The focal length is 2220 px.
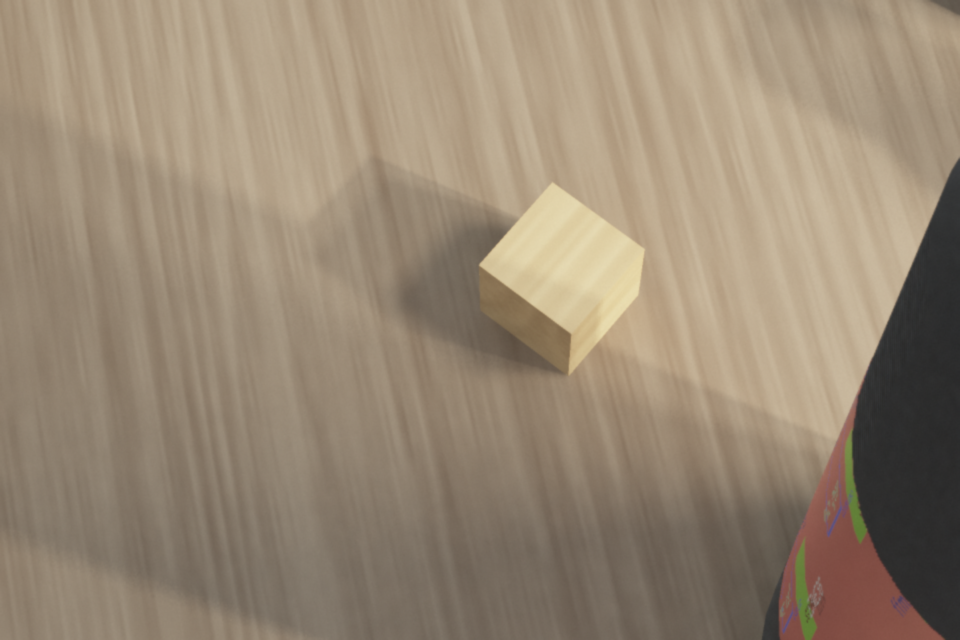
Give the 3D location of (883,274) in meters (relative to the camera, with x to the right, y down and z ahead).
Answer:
(0.105, -0.012, 0.579)

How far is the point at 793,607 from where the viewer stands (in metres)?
0.48

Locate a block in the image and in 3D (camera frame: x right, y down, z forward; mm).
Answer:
[560, 278], at (20, -10, 548)

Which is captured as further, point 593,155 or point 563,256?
point 593,155

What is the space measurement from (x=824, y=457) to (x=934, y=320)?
241mm

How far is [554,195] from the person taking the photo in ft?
1.82

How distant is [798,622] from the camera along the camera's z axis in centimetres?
47.4

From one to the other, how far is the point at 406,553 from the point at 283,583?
0.03 metres

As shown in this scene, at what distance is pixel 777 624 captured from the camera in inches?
19.98

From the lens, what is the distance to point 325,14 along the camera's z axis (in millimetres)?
610

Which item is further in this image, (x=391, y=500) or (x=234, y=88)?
(x=234, y=88)

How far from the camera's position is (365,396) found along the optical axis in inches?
22.35

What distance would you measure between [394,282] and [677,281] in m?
0.07

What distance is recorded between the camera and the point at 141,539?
554 millimetres

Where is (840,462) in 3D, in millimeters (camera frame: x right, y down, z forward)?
(67, 26, 412)

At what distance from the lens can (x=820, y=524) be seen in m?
0.44

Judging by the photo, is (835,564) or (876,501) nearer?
(876,501)

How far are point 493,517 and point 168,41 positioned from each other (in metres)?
0.16
